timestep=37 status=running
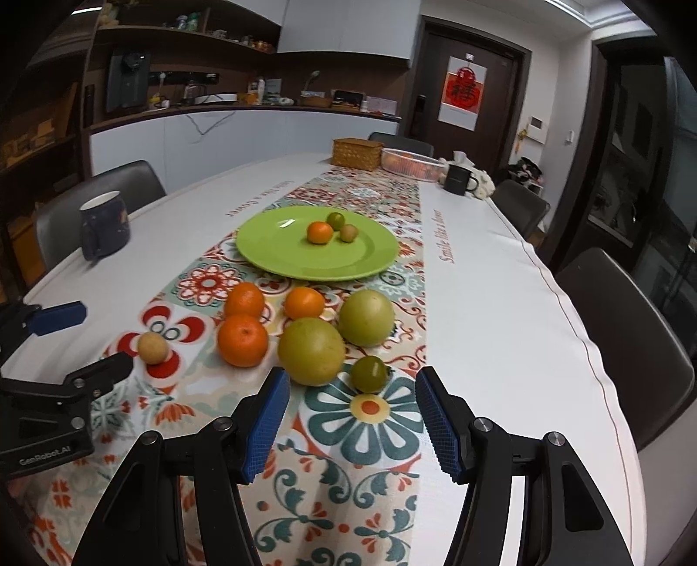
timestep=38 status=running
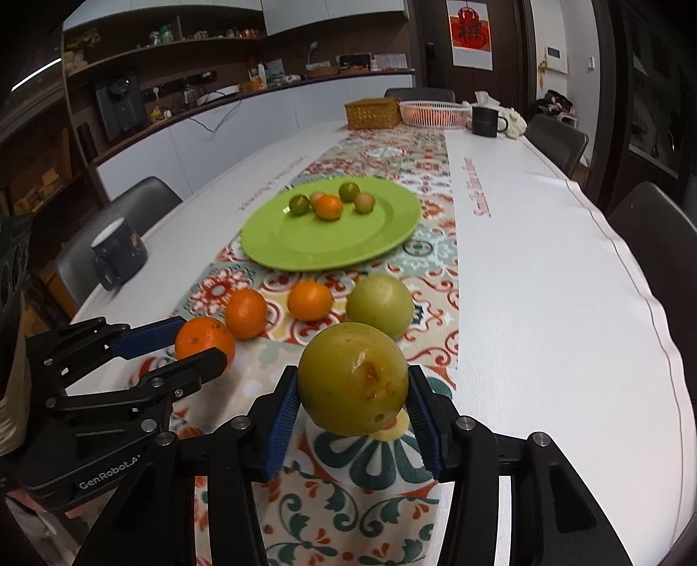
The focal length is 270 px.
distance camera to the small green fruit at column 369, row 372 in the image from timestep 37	187 mm.
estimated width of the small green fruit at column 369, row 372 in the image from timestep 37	28 mm.
